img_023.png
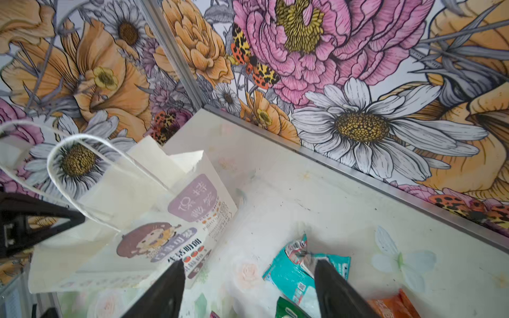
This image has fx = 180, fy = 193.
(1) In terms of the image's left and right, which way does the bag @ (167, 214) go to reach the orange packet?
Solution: Right
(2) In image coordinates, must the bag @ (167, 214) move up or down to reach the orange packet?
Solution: Down
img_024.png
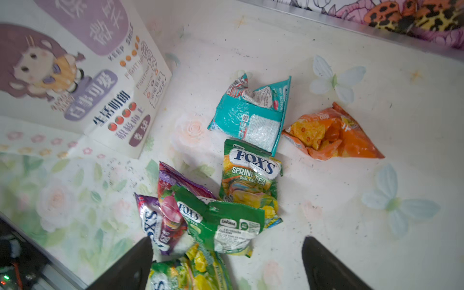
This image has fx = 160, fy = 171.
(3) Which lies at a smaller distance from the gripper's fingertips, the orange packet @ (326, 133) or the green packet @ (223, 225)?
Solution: The green packet
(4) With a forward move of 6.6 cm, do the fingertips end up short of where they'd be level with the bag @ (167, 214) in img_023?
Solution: Yes
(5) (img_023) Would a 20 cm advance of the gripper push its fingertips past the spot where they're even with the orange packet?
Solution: Yes
